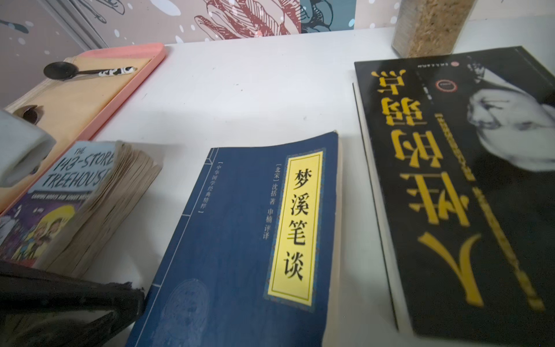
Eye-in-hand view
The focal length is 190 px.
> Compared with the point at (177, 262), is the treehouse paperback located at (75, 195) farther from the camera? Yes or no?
Yes.
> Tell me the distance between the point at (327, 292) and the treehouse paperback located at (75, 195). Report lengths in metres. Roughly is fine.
0.18 metres.
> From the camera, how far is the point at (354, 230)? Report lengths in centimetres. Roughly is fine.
11 centimetres.
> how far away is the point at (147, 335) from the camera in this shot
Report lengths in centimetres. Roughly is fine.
9 centimetres.
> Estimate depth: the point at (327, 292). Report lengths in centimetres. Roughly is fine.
8 centimetres.
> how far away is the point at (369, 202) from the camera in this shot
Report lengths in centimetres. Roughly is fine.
12 centimetres.
